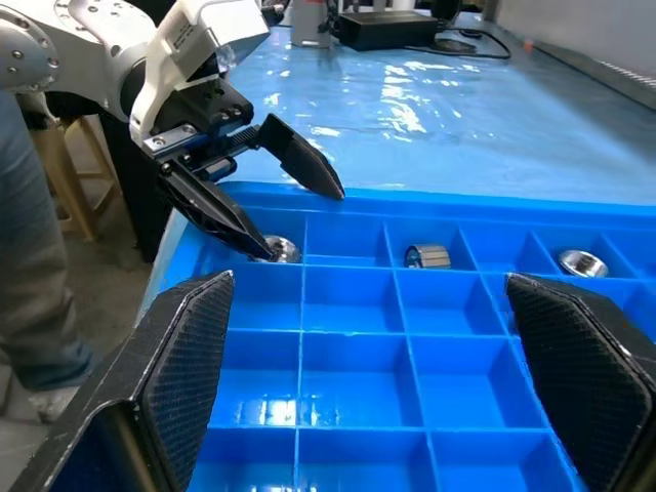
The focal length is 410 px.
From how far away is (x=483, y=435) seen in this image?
0.166 meters

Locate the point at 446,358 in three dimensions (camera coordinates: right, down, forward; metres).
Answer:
(0.065, 0.058, 0.211)

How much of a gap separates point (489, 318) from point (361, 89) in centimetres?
48.1

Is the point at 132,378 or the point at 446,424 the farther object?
the point at 446,424

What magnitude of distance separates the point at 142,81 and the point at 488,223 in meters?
0.239

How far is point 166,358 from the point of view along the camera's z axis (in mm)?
65

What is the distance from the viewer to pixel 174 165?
0.688 feet

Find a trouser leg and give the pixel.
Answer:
(31, 308)

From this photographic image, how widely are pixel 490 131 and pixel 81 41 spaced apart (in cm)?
45.8

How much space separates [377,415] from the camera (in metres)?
0.202

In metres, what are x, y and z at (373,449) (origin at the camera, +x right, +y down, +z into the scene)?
(0.022, 0.087, 0.174)

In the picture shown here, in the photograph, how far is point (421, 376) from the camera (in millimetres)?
217

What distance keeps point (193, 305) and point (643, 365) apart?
7.7cm

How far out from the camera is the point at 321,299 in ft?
0.816

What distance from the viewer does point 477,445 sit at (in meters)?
0.171

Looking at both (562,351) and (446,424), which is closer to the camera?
(562,351)

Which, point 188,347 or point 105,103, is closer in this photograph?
point 188,347

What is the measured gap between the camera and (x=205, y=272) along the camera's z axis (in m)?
0.236
